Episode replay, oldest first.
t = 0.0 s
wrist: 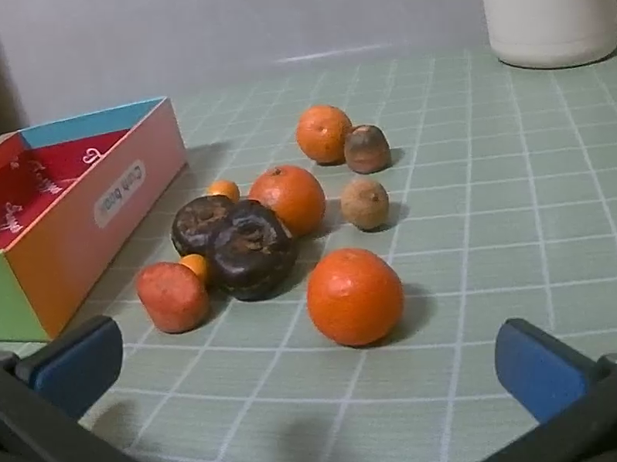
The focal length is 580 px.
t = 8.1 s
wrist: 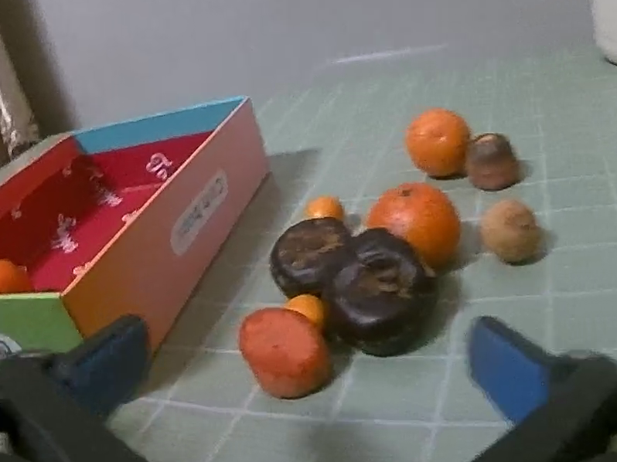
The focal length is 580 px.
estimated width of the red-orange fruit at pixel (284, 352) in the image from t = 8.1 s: 3.1 cm
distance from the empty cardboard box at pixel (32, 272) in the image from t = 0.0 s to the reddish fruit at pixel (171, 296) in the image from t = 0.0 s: 7.9 cm
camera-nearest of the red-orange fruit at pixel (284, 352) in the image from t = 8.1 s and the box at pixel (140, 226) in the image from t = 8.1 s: the red-orange fruit
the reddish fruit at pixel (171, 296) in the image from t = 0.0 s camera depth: 26.5 cm
